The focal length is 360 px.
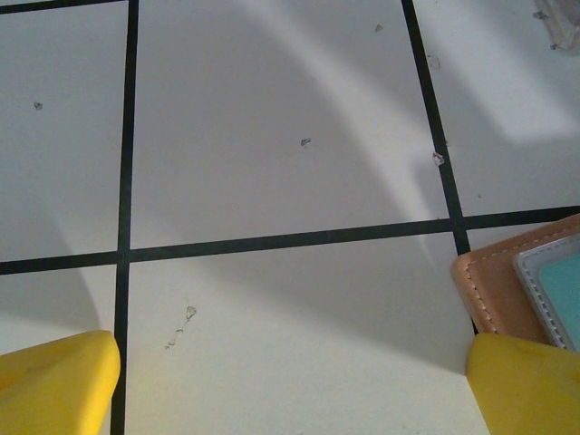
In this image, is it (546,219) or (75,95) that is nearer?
(546,219)

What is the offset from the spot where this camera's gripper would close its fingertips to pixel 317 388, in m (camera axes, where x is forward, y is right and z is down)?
(0.001, 0.006, 0.011)

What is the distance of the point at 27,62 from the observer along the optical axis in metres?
0.128

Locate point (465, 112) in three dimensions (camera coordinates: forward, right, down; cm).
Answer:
(11.4, 5.7, -3.4)

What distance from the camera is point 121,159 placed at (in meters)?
0.116

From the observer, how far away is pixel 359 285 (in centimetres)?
10.1

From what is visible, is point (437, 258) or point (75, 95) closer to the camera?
point (437, 258)

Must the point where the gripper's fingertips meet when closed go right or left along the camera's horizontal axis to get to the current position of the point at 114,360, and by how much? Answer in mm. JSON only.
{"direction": "left", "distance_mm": 47}

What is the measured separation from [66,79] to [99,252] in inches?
2.59

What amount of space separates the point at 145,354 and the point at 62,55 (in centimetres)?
11.0

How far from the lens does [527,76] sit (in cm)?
11.6

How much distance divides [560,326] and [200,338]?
9.5cm

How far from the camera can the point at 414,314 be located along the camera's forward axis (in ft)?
0.322

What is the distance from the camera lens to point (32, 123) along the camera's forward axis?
4.78 inches

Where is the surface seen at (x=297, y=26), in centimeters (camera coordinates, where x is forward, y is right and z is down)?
(12.6, 0.3, -6.8)

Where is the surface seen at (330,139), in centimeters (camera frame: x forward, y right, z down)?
(11.4, 1.3, -2.5)

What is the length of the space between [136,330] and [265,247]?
0.043 metres

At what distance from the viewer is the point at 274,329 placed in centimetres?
9.9

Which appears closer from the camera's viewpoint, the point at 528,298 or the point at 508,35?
the point at 528,298

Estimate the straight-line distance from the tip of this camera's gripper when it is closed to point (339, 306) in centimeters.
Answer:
1.7

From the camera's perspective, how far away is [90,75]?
125 millimetres

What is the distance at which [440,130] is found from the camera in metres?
0.112

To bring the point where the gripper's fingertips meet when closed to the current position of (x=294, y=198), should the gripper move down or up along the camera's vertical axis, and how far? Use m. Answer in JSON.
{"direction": "up", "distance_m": 0.040}

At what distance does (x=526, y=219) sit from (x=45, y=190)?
0.148 m

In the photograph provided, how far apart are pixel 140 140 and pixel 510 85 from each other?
122 millimetres
